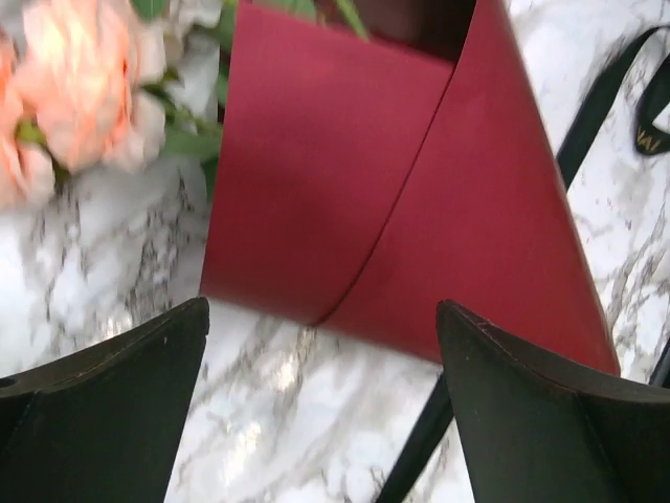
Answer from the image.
1. From the camera's viewpoint, is point (321,110) closer in than point (309,234)? Write 1 for yes and 0 for no.
1
2. What is the depth value of point (19,146)? (in millimetres)
151
3. Please give distance of point (622,335) from point (321,110). (in millimetres)
352
